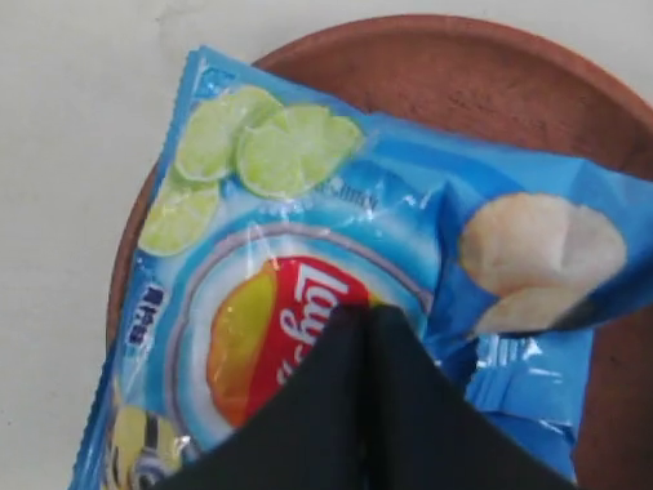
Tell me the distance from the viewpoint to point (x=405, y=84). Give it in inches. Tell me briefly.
Point (x=405, y=84) is at a depth of 6 inches.
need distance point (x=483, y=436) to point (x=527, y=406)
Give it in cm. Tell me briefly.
Between point (x=483, y=436) and point (x=527, y=406), the distance is 5 centimeters.
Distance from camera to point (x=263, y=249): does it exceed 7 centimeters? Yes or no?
yes
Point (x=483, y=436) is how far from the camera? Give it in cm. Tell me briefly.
From the viewpoint of this photo, point (x=483, y=436) is 8 centimeters away.
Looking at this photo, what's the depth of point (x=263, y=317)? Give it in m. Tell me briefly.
Along the camera's viewing axis, point (x=263, y=317) is 0.12 meters out.
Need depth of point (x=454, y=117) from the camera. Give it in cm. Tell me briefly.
In this image, the depth of point (x=454, y=117) is roughly 15 centimeters.
